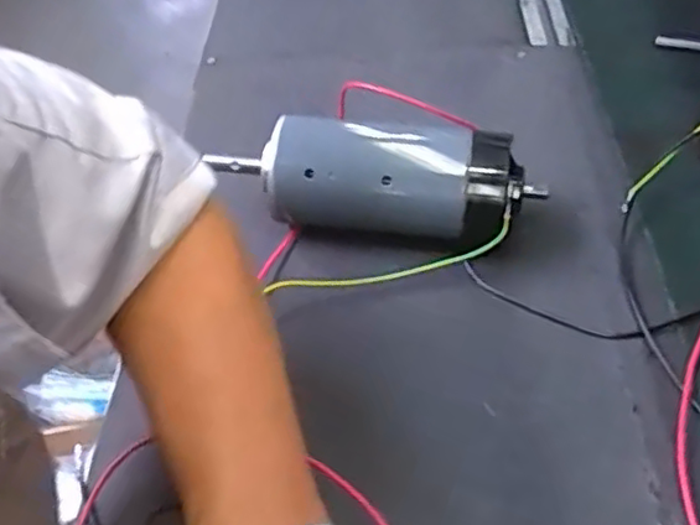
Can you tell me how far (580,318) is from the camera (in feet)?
1.589

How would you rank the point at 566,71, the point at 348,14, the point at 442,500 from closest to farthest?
1. the point at 442,500
2. the point at 566,71
3. the point at 348,14

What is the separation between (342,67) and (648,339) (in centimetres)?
35.9

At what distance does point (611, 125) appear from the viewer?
0.624 m

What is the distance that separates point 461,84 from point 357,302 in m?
0.266

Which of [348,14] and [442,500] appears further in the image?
[348,14]

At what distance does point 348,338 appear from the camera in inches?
18.83

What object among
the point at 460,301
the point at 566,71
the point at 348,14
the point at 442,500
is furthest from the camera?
the point at 348,14

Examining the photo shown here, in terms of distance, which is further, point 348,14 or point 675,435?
point 348,14

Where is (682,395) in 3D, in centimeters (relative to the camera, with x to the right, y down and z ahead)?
(19.2, 7.6, 43.9)

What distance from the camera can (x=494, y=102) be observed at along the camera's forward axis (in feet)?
2.106

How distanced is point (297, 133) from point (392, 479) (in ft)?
0.791

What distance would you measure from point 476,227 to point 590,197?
102 mm

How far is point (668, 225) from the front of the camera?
53.3cm

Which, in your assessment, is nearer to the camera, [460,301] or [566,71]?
[460,301]

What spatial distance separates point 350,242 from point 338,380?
113 millimetres

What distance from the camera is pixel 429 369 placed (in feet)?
1.526

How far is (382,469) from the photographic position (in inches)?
16.96

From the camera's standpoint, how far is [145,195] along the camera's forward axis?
0.326 metres

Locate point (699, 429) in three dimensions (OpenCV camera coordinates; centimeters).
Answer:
(19.5, 9.2, 42.5)

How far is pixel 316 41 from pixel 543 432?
443 millimetres

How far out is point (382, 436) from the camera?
442 millimetres

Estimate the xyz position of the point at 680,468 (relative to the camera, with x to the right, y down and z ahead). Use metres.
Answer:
(0.178, 0.110, 0.411)
